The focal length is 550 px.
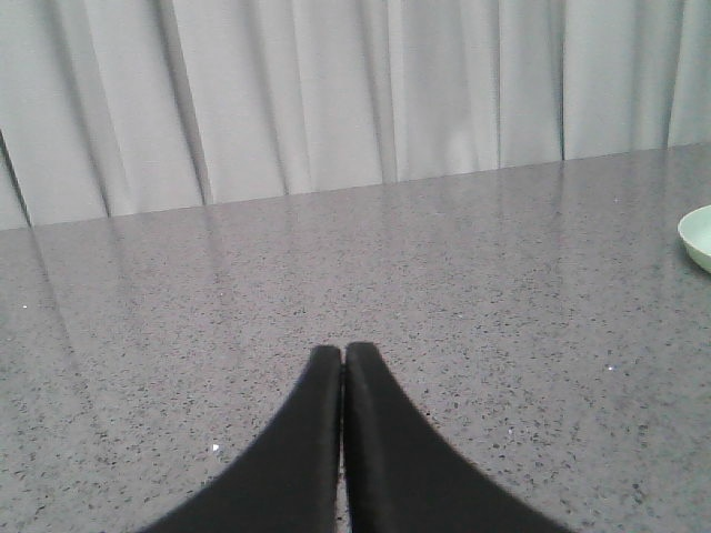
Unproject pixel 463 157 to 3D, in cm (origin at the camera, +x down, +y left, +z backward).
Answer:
(-11.8, -17.4, -77.8)

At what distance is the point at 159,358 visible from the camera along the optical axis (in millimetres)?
389

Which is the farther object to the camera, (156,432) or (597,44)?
(597,44)

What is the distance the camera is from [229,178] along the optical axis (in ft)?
2.502

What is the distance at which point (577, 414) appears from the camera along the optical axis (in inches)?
11.17

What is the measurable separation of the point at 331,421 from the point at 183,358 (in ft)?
1.060

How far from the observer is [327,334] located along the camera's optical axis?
39.1 cm

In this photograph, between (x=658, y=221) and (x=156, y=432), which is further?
(x=658, y=221)

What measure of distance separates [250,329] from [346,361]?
0.314m

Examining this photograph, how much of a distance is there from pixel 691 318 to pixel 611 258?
0.106 m

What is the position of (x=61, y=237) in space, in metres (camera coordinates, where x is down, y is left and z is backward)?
(-0.004, 0.352, -0.701)

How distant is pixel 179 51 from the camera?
0.708m

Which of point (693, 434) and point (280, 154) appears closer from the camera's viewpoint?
point (693, 434)

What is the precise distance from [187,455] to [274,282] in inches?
8.46

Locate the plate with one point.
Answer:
(698, 237)

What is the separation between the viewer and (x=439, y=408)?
0.301 m

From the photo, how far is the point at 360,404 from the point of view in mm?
91

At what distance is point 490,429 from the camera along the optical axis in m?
0.281
